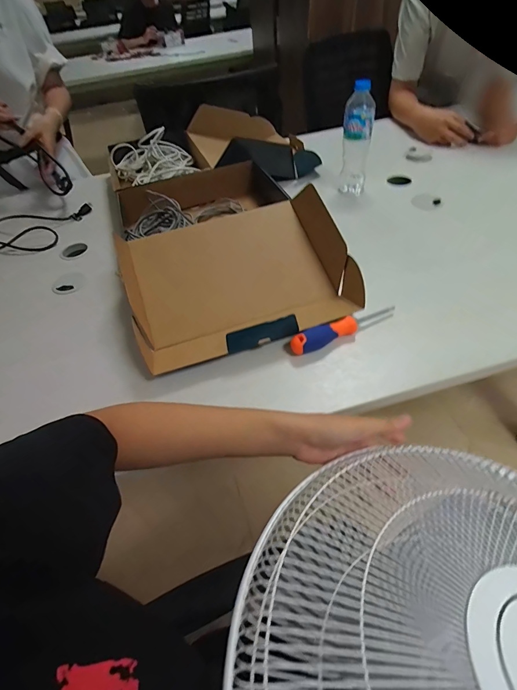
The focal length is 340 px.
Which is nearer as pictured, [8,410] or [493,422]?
[8,410]

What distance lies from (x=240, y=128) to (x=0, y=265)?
31.82 inches

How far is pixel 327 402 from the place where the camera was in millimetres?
463

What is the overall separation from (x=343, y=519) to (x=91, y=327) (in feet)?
1.79

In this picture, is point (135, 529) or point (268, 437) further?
point (135, 529)

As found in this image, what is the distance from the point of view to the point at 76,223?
92.1 cm

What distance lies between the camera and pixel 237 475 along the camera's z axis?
36.94 inches

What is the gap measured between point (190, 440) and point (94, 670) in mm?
192

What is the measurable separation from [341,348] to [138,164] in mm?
883

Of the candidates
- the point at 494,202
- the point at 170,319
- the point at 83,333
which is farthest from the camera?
the point at 494,202

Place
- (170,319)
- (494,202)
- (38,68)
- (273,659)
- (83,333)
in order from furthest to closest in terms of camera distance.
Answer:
1. (38,68)
2. (494,202)
3. (83,333)
4. (170,319)
5. (273,659)

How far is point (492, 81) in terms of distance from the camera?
3.848ft

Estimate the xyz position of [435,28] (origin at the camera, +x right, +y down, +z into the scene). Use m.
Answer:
(0.551, -0.986, 1.065)

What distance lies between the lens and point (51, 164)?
0.92 metres

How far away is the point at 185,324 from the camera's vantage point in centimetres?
57.9

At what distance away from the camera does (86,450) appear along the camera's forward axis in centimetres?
37.8

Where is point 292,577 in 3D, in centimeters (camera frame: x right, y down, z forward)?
(3.5, 24.0, 35.3)

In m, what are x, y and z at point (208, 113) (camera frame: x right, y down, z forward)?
(-0.151, -0.697, 1.032)

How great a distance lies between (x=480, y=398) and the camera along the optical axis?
121.7cm

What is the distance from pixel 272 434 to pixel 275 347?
17.0cm

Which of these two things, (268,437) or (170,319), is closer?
(268,437)

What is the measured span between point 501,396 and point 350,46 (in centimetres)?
145.3

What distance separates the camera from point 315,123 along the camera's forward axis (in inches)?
60.65
